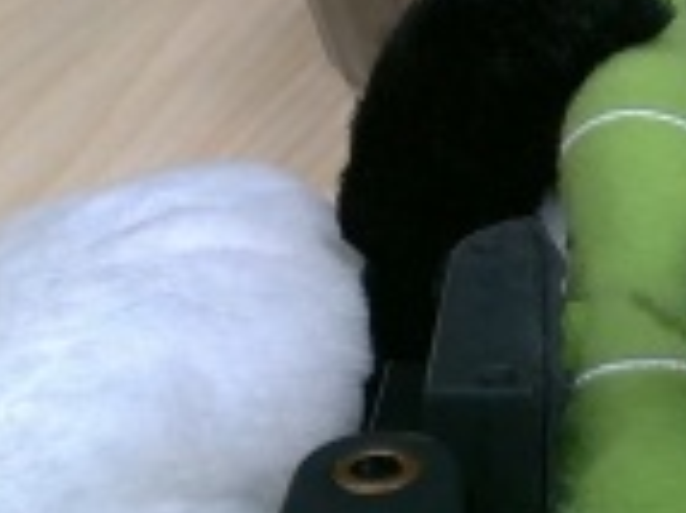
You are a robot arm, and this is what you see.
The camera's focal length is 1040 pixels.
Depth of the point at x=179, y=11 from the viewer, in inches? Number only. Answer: 13
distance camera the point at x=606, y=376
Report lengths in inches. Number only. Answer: 4
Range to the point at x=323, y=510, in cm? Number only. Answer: 7
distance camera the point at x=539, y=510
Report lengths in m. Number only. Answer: 0.08
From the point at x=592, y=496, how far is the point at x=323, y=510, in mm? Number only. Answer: 23
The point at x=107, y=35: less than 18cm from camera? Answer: No
